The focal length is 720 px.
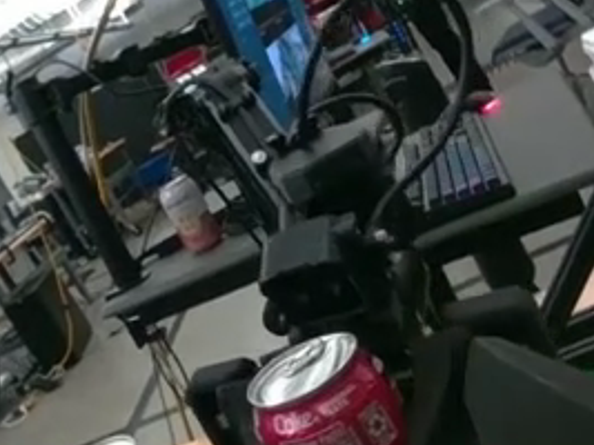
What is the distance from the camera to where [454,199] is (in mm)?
1026

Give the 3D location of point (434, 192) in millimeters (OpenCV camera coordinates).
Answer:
(187, -42, 1067)

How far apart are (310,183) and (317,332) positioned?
3.36 inches

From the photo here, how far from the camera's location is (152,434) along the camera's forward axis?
311.6 centimetres

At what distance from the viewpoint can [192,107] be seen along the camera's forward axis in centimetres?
64.1

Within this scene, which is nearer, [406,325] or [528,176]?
[406,325]

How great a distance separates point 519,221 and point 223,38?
0.453 metres

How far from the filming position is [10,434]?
3851mm

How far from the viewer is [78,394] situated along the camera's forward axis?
395.1 centimetres

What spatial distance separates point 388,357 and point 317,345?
0.052m

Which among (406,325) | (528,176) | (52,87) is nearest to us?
(406,325)

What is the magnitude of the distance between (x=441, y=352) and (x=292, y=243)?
9.0cm

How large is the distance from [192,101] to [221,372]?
1.037ft

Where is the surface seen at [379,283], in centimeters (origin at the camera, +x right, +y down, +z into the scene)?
(4.0, 3.2, 38.2)

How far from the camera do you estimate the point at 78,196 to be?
120.3 centimetres

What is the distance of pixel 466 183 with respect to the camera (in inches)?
41.68

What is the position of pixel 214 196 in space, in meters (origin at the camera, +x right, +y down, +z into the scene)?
(-0.148, -0.045, 1.263)

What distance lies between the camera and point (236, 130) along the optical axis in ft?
1.954

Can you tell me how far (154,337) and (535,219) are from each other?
649 millimetres

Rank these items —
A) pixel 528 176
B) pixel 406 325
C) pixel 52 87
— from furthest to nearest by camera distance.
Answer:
pixel 52 87 > pixel 528 176 > pixel 406 325

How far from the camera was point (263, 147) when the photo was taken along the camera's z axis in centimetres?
57.4
